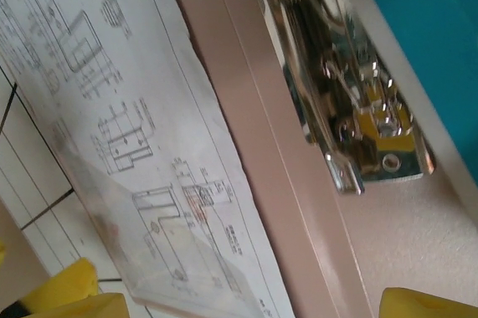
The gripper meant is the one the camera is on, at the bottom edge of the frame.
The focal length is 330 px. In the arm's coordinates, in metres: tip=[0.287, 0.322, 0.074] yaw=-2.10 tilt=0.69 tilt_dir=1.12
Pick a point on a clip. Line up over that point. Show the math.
Clip: pixel (354, 108)
Going straight down, the gripper lands at: (341, 216)
Offset right in the image ≈ 0.000 m
Offset up in the image ≈ 0.045 m
Image right, in the arm's axes = (cos(yaw), sin(yaw)) = (cos(-2.10), sin(-2.10)) = (-0.505, -0.863)
Image up, in the arm's axes = (-sin(yaw), cos(yaw)) = (0.863, -0.505)
Move = offset right * image right + offset up * image up = 0.000 * (-0.505, -0.863) + 0.045 * (0.863, -0.505) = (0.039, -0.023) m
Target = tip + move = (0.287, 0.322) + (0.039, -0.023) = (0.326, 0.299) m
Length of the move = sqrt(0.039^2 + (-0.023)^2) = 0.045 m
Lined up to begin with (within 0.02 m)? 0.045 >= 0.02, so no
